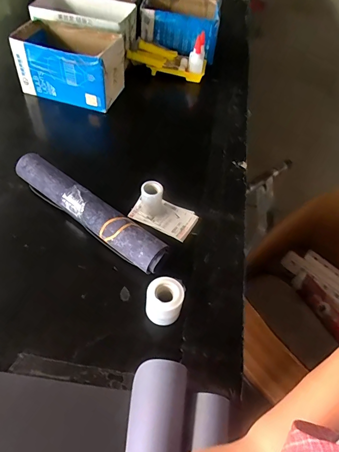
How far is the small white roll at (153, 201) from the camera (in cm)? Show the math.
Opposite edges: (153, 180), (149, 216)
Actual size ~ 8.0 cm
Size in the image = sqrt((153 - 149)**2 + (216 - 180)**2) = 36 px
Focal length ~ 330 px
Distance = focal length * actual size / size in the image = 330 * 8.0 / 36 = 73.3 cm
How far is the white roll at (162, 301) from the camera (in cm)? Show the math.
Opposite edges: (165, 276), (165, 326)
Actual size ~ 8.7 cm
Size in the image = 326 - 276 = 50 px
Distance = focal length * actual size / size in the image = 330 * 8.7 / 50 = 57.4 cm
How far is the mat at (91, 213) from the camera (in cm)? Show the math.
Opposite edges: (17, 162), (159, 262)
Actual size ~ 36.6 cm
Size in the image = sqrt((159 - 17)**2 + (262 - 162)**2) = 174 px
Distance = focal length * actual size / size in the image = 330 * 36.6 / 174 = 69.4 cm
